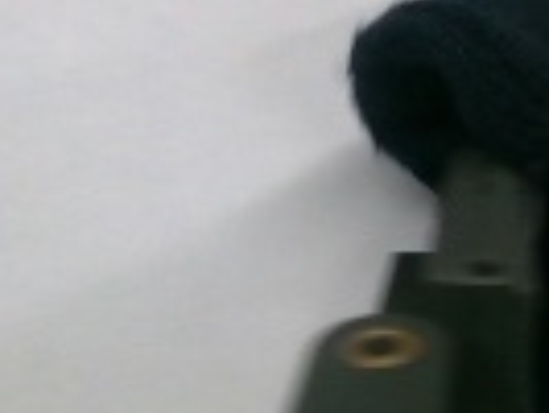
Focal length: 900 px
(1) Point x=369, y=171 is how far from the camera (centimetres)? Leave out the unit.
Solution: 11.4
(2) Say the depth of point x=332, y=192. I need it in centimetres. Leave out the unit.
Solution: 11.6
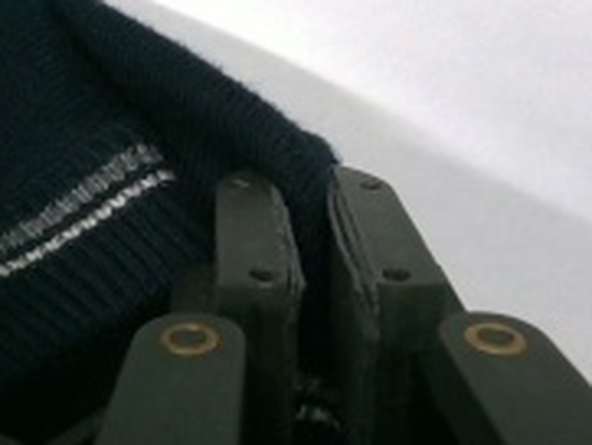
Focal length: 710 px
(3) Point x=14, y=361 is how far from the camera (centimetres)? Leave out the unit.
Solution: 8.6
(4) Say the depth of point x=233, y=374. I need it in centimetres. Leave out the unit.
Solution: 6.6
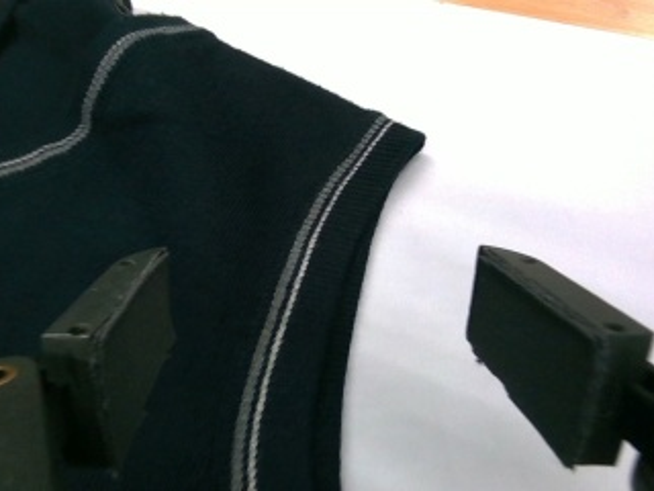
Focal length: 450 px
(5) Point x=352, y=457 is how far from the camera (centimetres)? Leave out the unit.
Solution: 13.1
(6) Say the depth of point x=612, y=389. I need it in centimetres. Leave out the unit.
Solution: 7.1
